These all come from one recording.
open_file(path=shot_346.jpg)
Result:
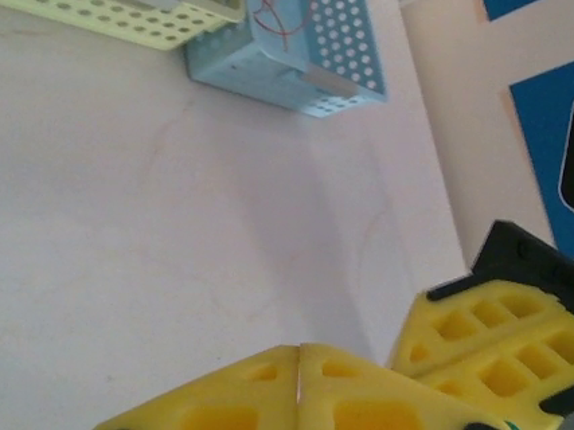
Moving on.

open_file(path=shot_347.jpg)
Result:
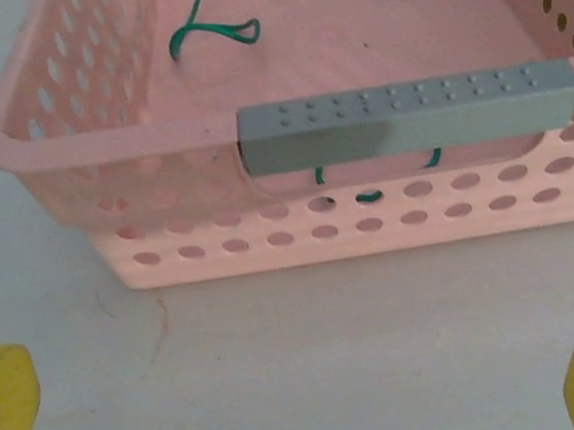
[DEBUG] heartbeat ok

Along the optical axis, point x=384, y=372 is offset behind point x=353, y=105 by 47 millimetres.
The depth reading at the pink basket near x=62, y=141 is 126 millimetres.
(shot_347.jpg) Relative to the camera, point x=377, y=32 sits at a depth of 265 millimetres.
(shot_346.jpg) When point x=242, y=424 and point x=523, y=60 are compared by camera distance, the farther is point x=523, y=60.
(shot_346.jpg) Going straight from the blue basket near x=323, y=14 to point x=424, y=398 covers 571 millimetres.
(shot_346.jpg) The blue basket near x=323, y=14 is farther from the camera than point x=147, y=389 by 243 millimetres.
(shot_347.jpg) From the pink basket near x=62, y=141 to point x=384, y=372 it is 114 millimetres.
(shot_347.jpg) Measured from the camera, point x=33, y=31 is 158 millimetres away.
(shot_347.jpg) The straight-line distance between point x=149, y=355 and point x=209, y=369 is 21 millimetres.
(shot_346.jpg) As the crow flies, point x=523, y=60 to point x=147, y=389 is 717 millimetres.
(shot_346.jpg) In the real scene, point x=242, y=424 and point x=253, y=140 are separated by 421 millimetres, point to point.
